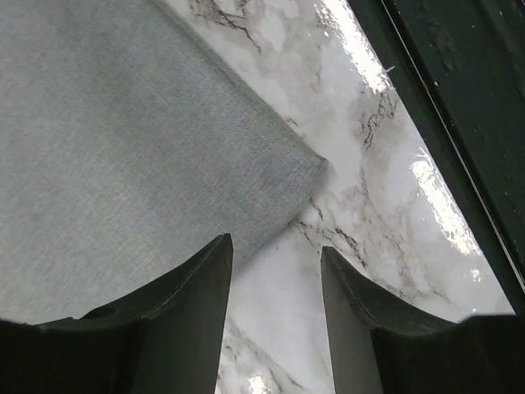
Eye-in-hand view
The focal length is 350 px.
(1) Lateral offset, tool tip to the napkin at x=116, y=144, in mm? Roughly is fine.
Solution: In the left-right direction, the napkin at x=116, y=144 is displaced from the claw by 112 mm left.
(2) With 80 mm more along my pointing direction, would I still be short of the napkin at x=116, y=144? Reply YES or NO.
Solution: YES.
